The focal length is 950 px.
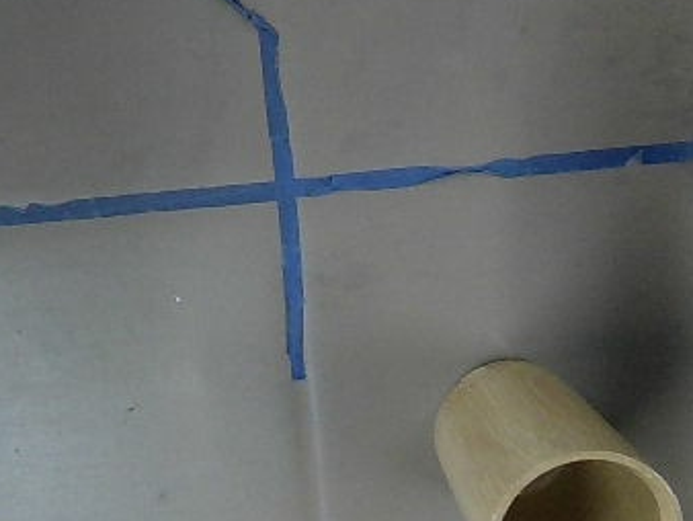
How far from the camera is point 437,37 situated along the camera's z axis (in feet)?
1.558

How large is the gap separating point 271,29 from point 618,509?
281 millimetres

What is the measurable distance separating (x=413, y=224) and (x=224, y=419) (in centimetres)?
14.4

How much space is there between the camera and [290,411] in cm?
50.5

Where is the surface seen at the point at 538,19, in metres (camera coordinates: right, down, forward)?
(0.093, -0.117, 0.477)

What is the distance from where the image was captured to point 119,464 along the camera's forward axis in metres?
0.504

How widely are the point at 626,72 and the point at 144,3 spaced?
0.783 feet

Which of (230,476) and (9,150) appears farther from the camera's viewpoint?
(230,476)

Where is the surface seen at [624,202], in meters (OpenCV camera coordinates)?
(0.141, -0.029, 0.497)

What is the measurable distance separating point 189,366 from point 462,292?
0.149m

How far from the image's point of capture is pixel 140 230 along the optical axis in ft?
1.582

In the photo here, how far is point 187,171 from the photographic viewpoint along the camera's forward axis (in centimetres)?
47.8

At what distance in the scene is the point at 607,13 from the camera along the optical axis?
0.479m

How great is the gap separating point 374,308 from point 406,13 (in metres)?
0.148

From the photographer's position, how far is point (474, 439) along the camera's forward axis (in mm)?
443

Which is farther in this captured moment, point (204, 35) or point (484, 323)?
point (484, 323)

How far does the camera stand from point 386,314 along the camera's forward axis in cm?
49.9

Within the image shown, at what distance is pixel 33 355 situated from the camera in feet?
1.608

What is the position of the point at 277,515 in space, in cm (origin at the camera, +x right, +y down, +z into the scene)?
(-3.8, 14.1, 51.6)

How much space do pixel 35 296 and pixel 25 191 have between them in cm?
5.4
